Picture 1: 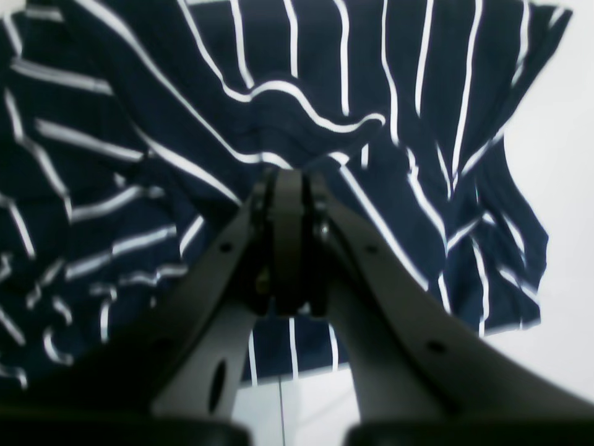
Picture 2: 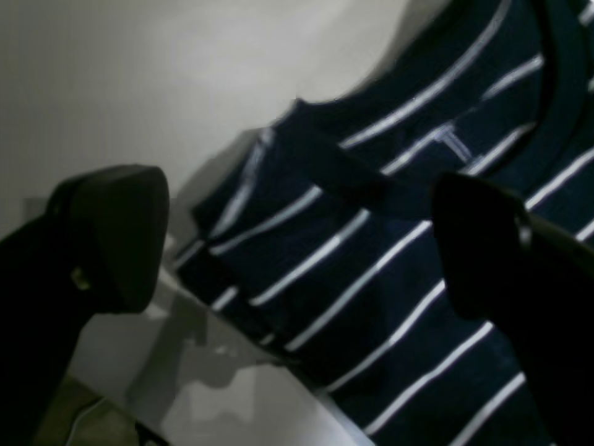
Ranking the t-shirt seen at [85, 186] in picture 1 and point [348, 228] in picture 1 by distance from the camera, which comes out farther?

The t-shirt seen at [85, 186] in picture 1.

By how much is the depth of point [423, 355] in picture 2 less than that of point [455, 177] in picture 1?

1.4 in.

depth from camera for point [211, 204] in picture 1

Approx. 7.6 in.

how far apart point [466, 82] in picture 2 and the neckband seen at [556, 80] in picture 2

Approx. 2.1 in.

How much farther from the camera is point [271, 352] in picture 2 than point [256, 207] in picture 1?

3.4 in.

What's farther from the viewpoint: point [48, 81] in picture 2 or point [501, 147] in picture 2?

Point [501, 147] in picture 2.

